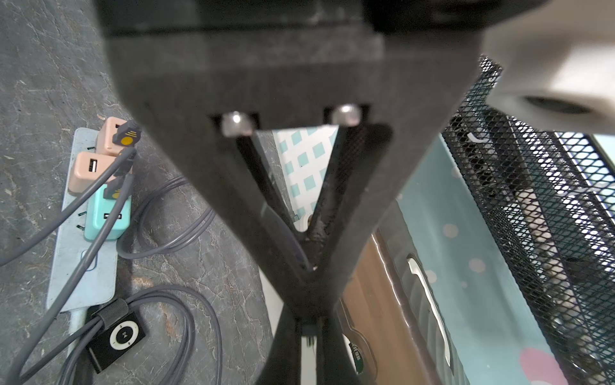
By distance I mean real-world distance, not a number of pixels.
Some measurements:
**What is the direct line distance between the spot at (66, 47) and the spot at (556, 185)?**
Around 56.2 centimeters.

**Find the distance between the spot at (556, 185) and the camera.**
Around 18.7 centimeters.

**is the spot at (540, 232) further away than 50 centimeters from cam
Answer yes or no.**
No.

**From the viewpoint of this shot, is the spot at (554, 149) under 12 centimeters away? Answer yes or no.**
No.

**How far from the camera would you say the spot at (349, 317) is?**
Around 26.2 centimeters.

**From the camera's point of view, how much farther is the spot at (146, 313) than the spot at (548, 321)?**
Around 6.5 centimeters.

**How far is the spot at (66, 47) from where the picture was taken?**
Around 27.8 centimeters.

